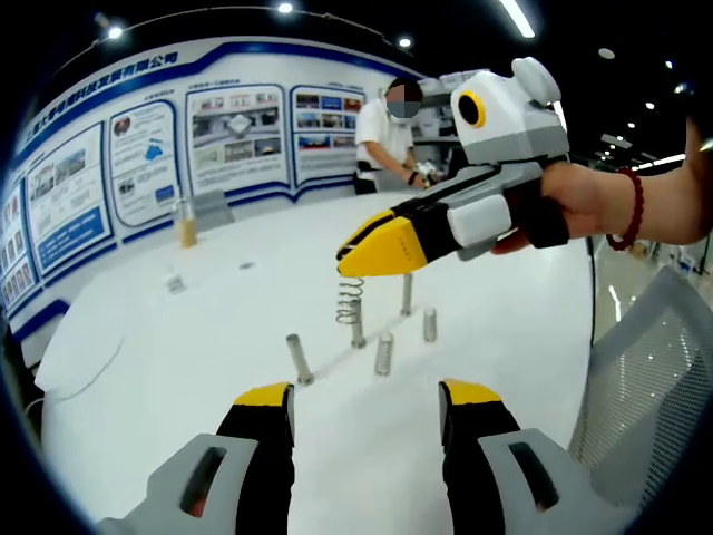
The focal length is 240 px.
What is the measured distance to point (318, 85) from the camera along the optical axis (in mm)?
1884

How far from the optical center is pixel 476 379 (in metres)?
0.200

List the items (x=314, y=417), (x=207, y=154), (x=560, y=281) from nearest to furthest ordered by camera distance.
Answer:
(x=314, y=417) < (x=560, y=281) < (x=207, y=154)

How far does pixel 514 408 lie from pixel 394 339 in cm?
15.7

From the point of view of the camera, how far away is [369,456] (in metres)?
0.142

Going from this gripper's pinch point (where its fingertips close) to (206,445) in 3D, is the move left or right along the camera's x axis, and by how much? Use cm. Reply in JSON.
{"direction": "left", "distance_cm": 5.3}

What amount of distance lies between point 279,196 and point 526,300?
226.9 cm

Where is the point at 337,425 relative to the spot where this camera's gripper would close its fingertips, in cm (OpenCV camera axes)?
(-2.5, 7.0, 5.4)

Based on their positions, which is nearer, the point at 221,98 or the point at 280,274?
the point at 280,274

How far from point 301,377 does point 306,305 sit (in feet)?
0.464

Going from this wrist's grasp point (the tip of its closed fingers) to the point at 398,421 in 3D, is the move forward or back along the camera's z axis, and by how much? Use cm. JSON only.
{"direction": "forward", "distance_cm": 5.5}

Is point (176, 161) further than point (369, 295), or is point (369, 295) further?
point (176, 161)

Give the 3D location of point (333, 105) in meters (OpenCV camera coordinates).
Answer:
(-0.309, -1.833, 2.100)

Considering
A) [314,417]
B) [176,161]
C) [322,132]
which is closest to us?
[314,417]

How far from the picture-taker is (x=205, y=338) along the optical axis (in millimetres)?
267

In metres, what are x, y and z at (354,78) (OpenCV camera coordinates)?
(-0.085, -2.296, 2.095)

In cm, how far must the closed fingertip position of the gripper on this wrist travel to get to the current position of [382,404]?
9.5

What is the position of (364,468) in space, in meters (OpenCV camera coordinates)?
(0.002, 0.146, 0.132)

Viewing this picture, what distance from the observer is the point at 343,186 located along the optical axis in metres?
2.596

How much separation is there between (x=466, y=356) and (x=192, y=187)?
220.2cm

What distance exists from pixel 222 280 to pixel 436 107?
321.5 cm

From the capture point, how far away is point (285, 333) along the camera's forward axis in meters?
0.282

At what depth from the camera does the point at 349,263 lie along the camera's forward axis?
130 mm

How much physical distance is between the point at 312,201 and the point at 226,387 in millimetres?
2413

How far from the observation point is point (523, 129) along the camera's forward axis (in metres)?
0.091

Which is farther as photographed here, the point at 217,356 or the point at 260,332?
the point at 260,332

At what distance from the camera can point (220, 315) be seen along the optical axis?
0.315m
